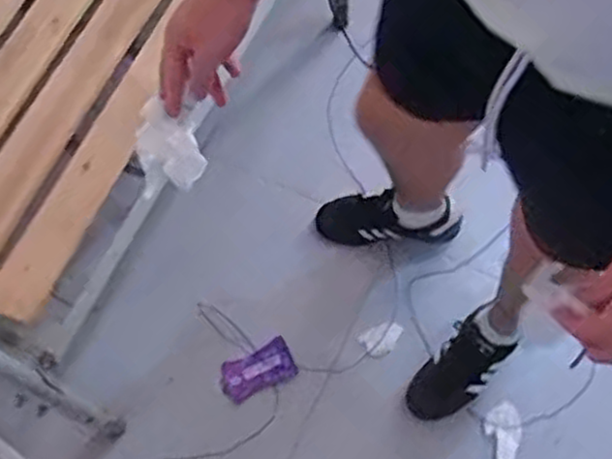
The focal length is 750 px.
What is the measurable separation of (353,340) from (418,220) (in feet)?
0.848

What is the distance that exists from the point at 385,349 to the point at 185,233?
18.49 inches

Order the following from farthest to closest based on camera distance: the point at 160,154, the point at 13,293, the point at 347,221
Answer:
the point at 347,221
the point at 13,293
the point at 160,154

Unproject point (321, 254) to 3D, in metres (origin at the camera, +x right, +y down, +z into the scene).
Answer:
(0.032, 0.049, 1.497)

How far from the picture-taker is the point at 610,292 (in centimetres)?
60.2

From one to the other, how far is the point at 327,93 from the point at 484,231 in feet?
1.505

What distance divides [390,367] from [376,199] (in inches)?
13.04

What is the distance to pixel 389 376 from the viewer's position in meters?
1.403

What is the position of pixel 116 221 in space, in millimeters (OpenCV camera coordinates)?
(-278, -12, 1107)

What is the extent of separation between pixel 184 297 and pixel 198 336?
8.3cm

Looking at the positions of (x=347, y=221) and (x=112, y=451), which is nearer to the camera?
(x=112, y=451)

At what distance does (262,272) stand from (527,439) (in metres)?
0.575

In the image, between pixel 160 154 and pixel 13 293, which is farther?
pixel 13 293

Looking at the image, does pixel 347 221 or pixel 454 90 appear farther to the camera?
pixel 347 221

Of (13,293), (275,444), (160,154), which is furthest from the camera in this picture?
(275,444)

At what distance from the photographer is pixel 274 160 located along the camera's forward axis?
1.598 m

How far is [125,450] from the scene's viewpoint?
1359 millimetres

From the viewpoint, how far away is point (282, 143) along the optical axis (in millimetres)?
1614

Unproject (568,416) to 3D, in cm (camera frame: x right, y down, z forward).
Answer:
(46.8, 33.4, 135.0)

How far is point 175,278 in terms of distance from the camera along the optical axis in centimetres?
151.4

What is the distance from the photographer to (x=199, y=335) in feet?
4.983

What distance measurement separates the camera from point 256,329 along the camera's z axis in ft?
4.739

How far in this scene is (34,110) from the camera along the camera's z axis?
116.5cm
